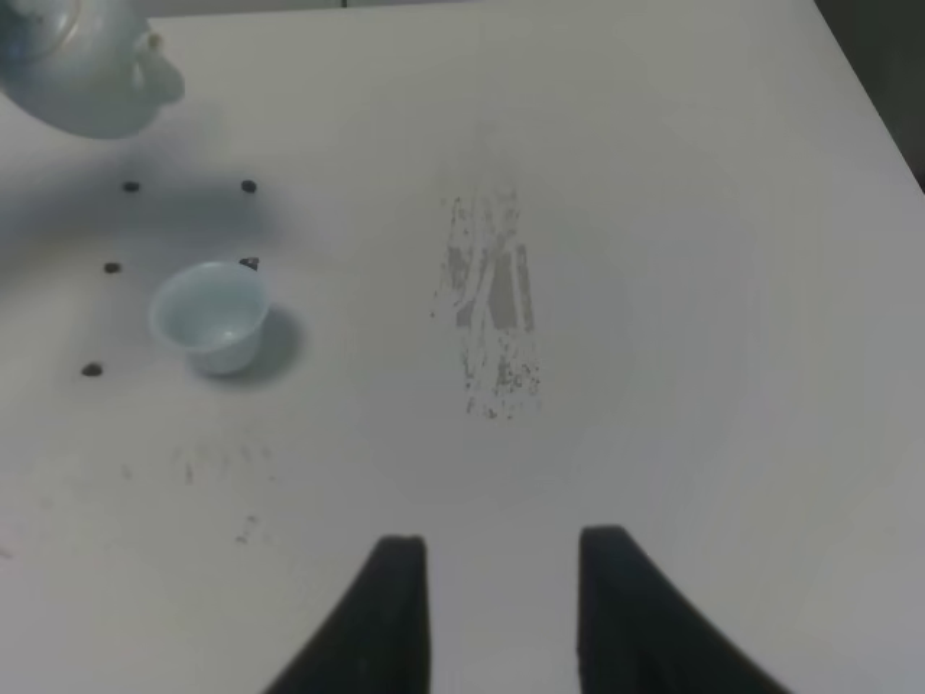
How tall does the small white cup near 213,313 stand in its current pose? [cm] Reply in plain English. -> It stands 4.4 cm high.
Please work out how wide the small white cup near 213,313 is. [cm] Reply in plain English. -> Looks like 5.3 cm.
